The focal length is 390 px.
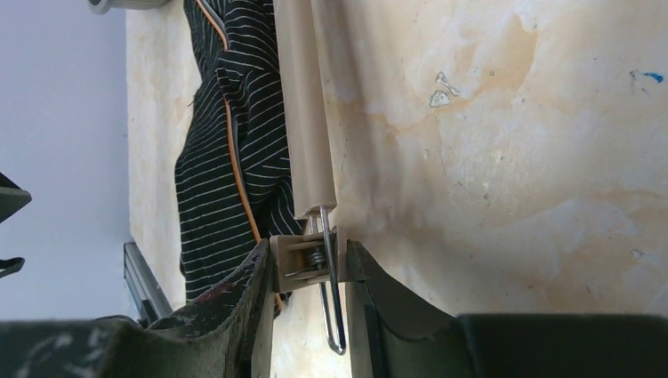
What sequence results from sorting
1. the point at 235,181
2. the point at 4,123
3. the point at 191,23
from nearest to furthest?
the point at 235,181 < the point at 191,23 < the point at 4,123

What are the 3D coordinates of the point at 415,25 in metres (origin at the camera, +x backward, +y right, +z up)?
(-0.141, 0.030, 0.060)

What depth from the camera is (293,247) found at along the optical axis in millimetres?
133

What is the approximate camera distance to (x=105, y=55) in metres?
0.652

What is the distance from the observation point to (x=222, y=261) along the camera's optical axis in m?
0.203

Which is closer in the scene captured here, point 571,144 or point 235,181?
point 571,144

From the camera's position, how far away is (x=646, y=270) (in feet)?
0.293

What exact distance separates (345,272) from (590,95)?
9.4 cm

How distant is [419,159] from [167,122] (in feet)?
1.224

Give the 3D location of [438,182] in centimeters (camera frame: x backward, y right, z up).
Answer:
(-13.6, 3.7, 0.2)

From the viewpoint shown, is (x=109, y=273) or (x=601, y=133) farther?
(x=109, y=273)

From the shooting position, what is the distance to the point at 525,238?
0.112m

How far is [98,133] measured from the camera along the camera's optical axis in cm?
67.4

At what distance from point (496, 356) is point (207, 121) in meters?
0.211

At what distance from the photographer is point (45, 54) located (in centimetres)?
60.5

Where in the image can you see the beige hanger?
(305, 111)

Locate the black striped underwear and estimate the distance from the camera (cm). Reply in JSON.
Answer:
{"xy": [226, 156], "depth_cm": 19.7}

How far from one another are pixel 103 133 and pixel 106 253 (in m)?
0.230

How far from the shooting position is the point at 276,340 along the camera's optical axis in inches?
9.51
